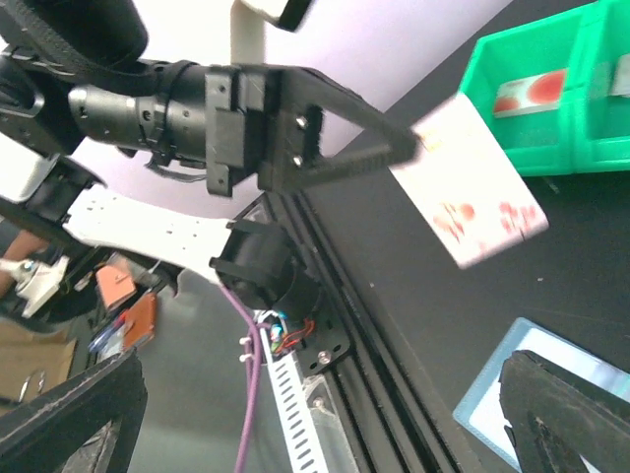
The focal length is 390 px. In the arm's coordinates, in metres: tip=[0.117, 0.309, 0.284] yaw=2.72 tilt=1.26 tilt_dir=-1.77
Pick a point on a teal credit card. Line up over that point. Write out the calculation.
Teal credit card: pixel (477, 413)
Going straight down, the gripper lands: below the image
Error right in the image ≈ -0.030 m
Error up in the image ≈ 0.065 m
Image right, in the arm's axes = (cos(yaw), sin(yaw)) = (cos(2.72), sin(2.72)) = (-0.912, 0.409)
Image up, in the arm's axes = (-sin(yaw), cos(yaw)) = (-0.409, -0.912)
Move = error right × image right + error up × image up = -0.030 × (-0.912, 0.409) + 0.065 × (-0.409, -0.912) = (0.001, -0.072) m
Goal = tip + move = (0.117, 0.309) + (0.001, -0.072) = (0.118, 0.237) m
Distance to move = √(0.001² + (-0.072)²) = 0.072 m
Already lined up (within 0.02 m)? 0.072 ≥ 0.02, so no
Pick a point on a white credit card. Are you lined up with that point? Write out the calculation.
White credit card: pixel (463, 182)
Going straight down, the gripper lands: below the image
Error right in the image ≈ 0.038 m
Error up in the image ≈ 0.127 m
Image right, in the arm's axes = (cos(yaw), sin(yaw)) = (cos(2.72), sin(2.72)) = (-0.912, 0.409)
Image up, in the arm's axes = (-sin(yaw), cos(yaw)) = (-0.409, -0.912)
Move = error right × image right + error up × image up = 0.038 × (-0.912, 0.409) + 0.127 × (-0.409, -0.912) = (-0.087, -0.100) m
Goal = tip + move = (0.117, 0.309) + (-0.087, -0.100) = (0.030, 0.209) m
Distance to move = √((-0.087)² + (-0.100)²) = 0.133 m
Lined up (within 0.02 m)? 0.133 ≥ 0.02, so no
